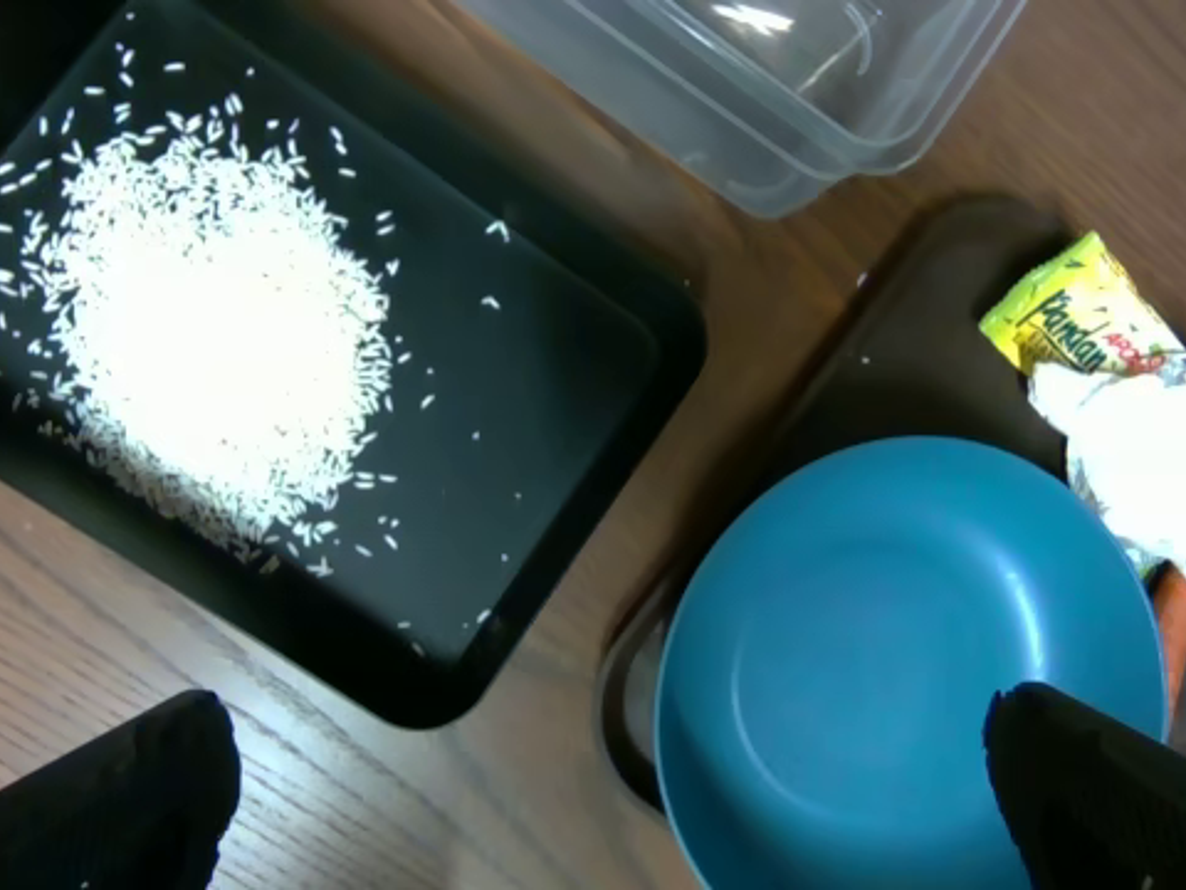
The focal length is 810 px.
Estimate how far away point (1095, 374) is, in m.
0.34
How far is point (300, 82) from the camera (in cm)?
31.3
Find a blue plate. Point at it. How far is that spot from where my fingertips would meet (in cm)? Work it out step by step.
Where the fingertips would meet: pixel (598, 731), depth ≈ 9.5 cm
Blue plate: pixel (915, 582), depth ≈ 34.0 cm
Ahead = object depth − fingertip depth = 34.0 − 9.5 = 24.5 cm
Right of the fingertips ≈ 13.2 cm
Down from the fingertips ≈ 2.4 cm
Total distance = √(ahead² + right² + down²) = √(24.5² + 13.2² + 2.4²) = 27.9 cm
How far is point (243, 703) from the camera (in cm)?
30.7
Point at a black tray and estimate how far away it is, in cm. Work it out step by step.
Location: (554, 374)
Edge pixels: (87, 533), (392, 76)
Apparent size = √((392 − 87)² + (533 − 76)²) = 549 px
True size ≈ 20.7 cm
Distance = focal length × true size / apparent size = 810 × 20.7 / 549 = 30.5 cm
